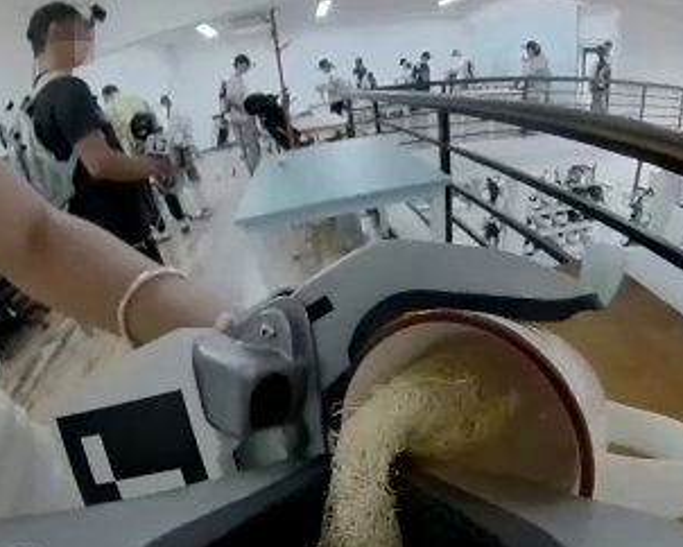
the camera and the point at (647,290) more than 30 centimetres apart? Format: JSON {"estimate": true}
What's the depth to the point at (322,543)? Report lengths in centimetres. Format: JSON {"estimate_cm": 8.0}
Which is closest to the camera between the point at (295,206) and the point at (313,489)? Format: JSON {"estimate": "point at (313,489)"}
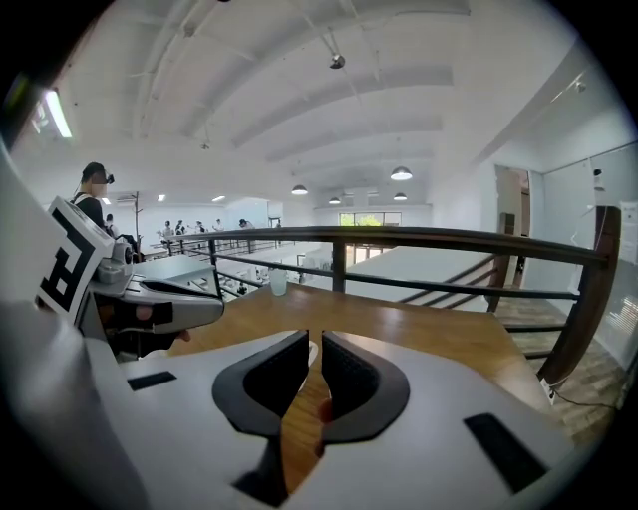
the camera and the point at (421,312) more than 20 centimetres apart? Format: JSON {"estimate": true}
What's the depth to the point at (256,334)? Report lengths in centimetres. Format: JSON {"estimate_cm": 39.5}
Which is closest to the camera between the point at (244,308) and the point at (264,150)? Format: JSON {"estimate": "point at (244,308)"}
